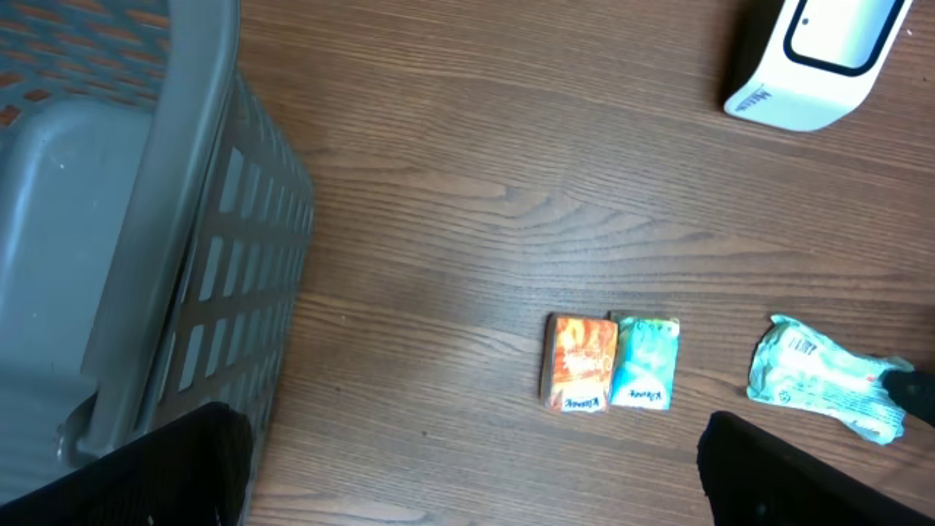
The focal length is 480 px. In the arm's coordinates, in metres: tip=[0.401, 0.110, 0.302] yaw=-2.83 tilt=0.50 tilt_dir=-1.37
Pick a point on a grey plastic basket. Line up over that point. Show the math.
Grey plastic basket: pixel (157, 183)
Going straight down, the gripper lands at: (446, 319)
Offset right in the picture ≈ -0.075 m
Offset up in the picture ≈ 0.054 m
Picture right, in the arm's axes = (cos(yaw), sin(yaw)) = (cos(-2.83), sin(-2.83)) = (-0.952, -0.307)
Picture up, in the arm's axes = (-sin(yaw), cos(yaw)) = (0.307, -0.952)
Move = offset right × picture right + offset up × picture up = -0.075 × (-0.952, -0.307) + 0.054 × (0.307, -0.952) = (0.088, -0.028) m
New position = tip + move = (0.401, 0.110) + (0.088, -0.028) = (0.489, 0.082) m
Distance to move = √(0.088² + (-0.028)²) = 0.092 m
Lined up to begin with (within 0.02 m)? 0.092 ≥ 0.02, so no
